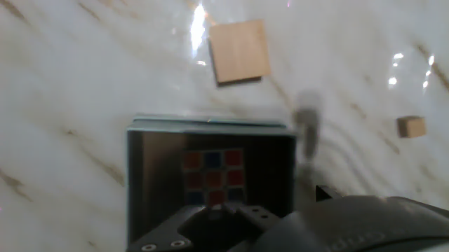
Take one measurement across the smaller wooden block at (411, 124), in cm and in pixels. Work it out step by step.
Real size ≈ 2.3 cm
Edges: (410, 116), (413, 137)
Size in pixels = sqrt((413 - 410)^2 + (137 - 116)^2) = 21 px
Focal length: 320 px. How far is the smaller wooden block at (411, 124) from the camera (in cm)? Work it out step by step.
Depth = focal length * real size / size in pixels = 320 * 2.3 / 21 = 35.0 cm
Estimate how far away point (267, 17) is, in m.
0.328
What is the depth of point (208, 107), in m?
0.337
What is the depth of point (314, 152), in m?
0.356
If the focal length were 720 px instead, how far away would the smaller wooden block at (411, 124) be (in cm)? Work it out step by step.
Depth = focal length * real size / size in pixels = 720 * 2.3 / 21 = 78.9 cm
